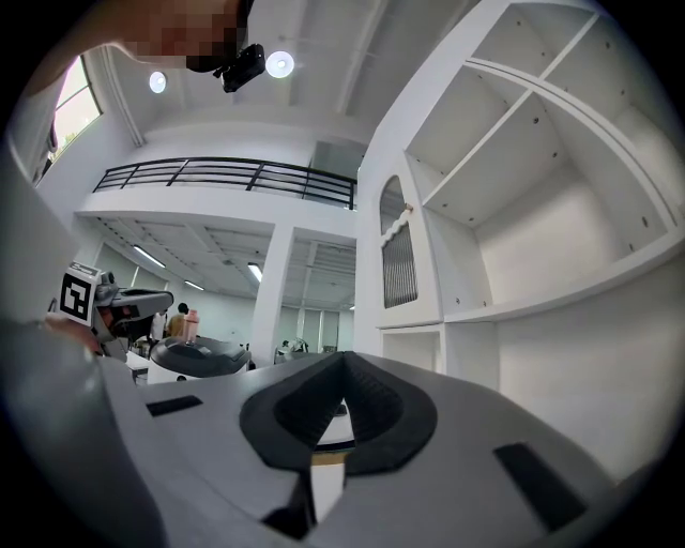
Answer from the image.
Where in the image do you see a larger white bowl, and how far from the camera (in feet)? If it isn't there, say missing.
missing
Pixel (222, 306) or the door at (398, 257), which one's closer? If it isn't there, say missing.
The door at (398, 257).
